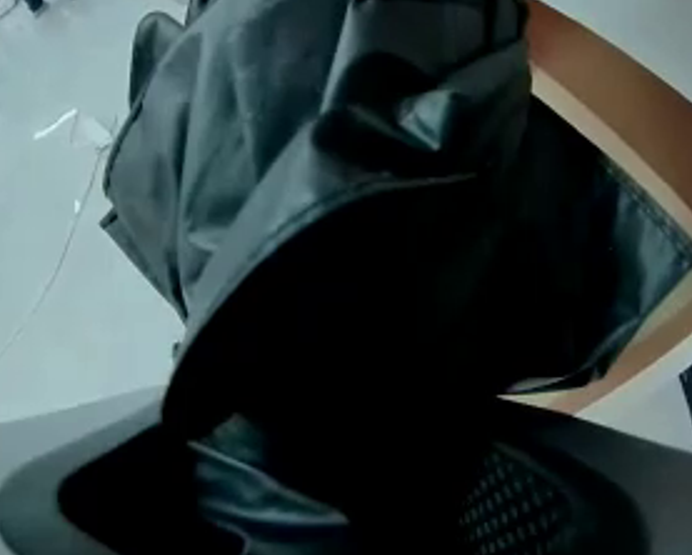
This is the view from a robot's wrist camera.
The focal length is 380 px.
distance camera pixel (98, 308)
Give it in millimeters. Approx. 945 mm.
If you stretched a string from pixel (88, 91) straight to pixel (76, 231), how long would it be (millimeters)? Approx. 836 mm.
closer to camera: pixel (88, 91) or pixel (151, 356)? Pixel (151, 356).
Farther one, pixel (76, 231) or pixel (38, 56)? Pixel (38, 56).
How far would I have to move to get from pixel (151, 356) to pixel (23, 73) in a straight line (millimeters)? Approx. 2276 mm.
